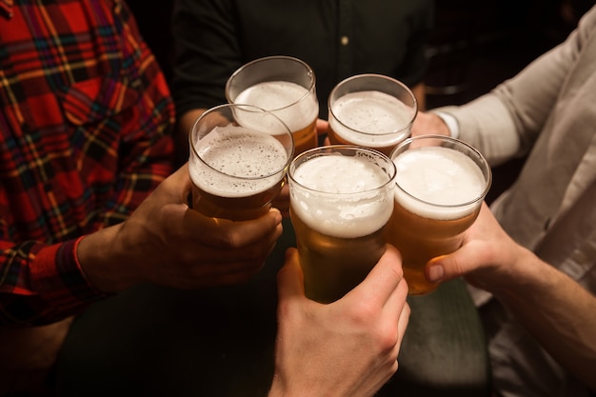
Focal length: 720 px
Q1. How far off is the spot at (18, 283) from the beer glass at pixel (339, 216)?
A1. 0.361 m

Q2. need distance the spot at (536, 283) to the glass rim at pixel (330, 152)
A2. 0.235 m

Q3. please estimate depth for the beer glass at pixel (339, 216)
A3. 0.564 m

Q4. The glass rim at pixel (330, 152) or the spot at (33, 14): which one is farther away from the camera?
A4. the spot at (33, 14)

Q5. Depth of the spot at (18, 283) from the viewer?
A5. 0.726 m

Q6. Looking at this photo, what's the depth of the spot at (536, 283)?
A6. 0.670 m

